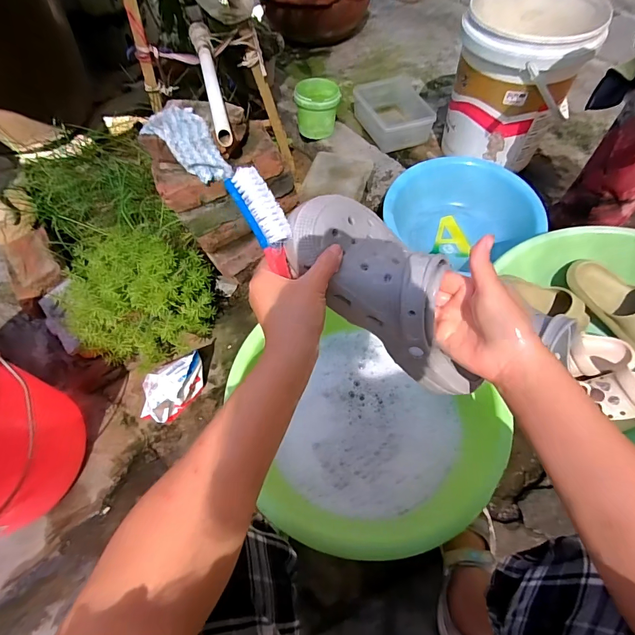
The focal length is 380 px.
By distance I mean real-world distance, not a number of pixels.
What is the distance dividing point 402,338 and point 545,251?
62.9 cm

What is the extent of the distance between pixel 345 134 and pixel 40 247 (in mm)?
888

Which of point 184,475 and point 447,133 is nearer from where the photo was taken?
point 184,475

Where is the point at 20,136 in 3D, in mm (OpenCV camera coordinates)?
(-832, -506, 1068)

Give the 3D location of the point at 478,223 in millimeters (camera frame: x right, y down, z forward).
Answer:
(435, -255, 1030)

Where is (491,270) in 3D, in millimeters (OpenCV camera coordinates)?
(152, -41, 333)

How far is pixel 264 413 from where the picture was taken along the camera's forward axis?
29.1 centimetres

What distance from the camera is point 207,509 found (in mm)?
249

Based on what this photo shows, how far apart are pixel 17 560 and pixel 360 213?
91.2 centimetres

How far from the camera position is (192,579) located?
0.757 ft

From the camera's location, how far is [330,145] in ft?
3.764

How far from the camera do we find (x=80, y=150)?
1.149m

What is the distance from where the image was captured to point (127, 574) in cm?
22.1

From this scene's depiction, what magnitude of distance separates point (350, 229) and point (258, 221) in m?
0.090

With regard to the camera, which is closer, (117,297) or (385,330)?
(385,330)

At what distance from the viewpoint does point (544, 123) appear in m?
1.022

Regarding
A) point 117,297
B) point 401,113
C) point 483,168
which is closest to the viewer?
point 117,297

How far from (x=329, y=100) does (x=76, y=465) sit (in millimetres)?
1103

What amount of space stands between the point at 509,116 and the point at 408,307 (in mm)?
906

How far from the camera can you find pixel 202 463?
0.262 m

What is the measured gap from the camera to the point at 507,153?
107.3 centimetres

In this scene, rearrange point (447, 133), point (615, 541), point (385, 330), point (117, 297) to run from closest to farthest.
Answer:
point (615, 541) → point (385, 330) → point (117, 297) → point (447, 133)

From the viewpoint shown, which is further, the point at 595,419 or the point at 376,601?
the point at 376,601
